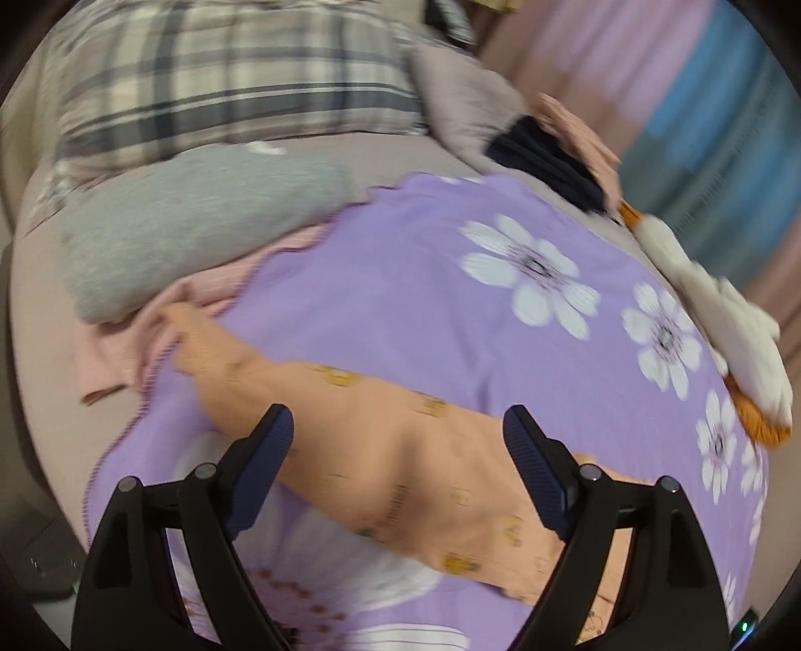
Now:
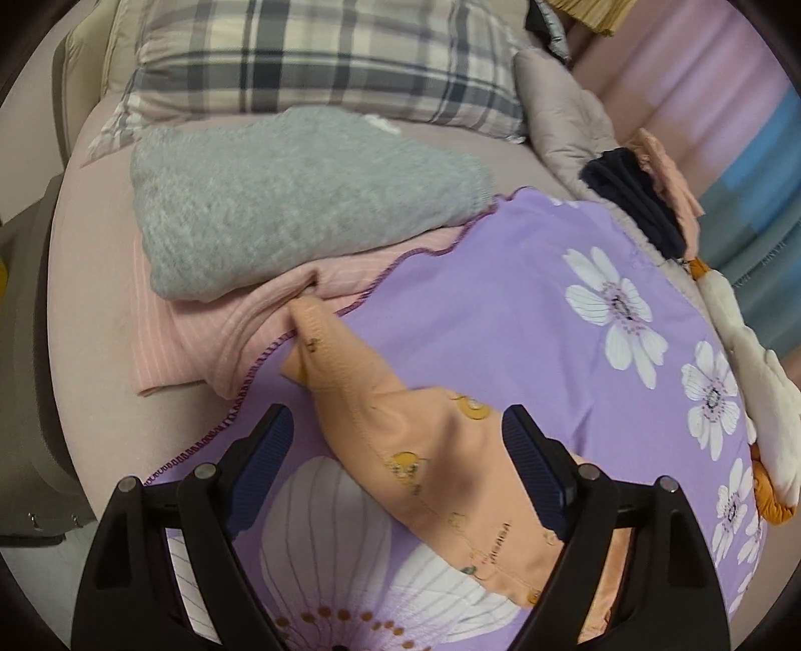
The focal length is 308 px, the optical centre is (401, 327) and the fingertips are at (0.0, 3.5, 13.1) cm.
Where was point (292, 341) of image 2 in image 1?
[182, 342]
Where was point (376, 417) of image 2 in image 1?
[243, 392]
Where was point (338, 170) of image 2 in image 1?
[199, 201]
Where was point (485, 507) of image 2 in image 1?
[370, 469]
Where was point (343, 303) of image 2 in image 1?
[218, 306]
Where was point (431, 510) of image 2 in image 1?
[312, 473]
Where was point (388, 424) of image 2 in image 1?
[254, 396]
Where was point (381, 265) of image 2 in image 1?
[244, 269]
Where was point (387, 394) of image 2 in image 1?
[252, 372]
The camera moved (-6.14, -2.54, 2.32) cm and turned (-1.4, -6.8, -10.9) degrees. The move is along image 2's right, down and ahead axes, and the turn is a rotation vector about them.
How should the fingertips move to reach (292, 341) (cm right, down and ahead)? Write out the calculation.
Match in image 1: (182, 342)
Lens distortion: too large to triangulate
Estimated depth ≈ 14.5 cm
Right of the camera ≈ -5.4 cm
Down from the camera ≈ 0.7 cm
Offset = (right, down, depth) - fingertips = (-5.4, 0.7, 14.5) - (0.0, 3.5, 13.1) = (-5.4, -2.8, 1.4) cm
Would the fingertips close on that exact spot? no
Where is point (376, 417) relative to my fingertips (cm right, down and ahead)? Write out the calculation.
Match in image 1: (243, 392)
Lens distortion: too large to triangulate
Estimated depth ≈ 13.6 cm
Right of the camera ≈ -1.2 cm
Down from the camera ≈ 4.1 cm
Offset = (right, down, depth) - fingertips = (-1.2, 4.1, 13.6) - (0.0, 3.5, 13.1) = (-1.2, 0.6, 0.5) cm
Would the fingertips close on that exact spot? yes
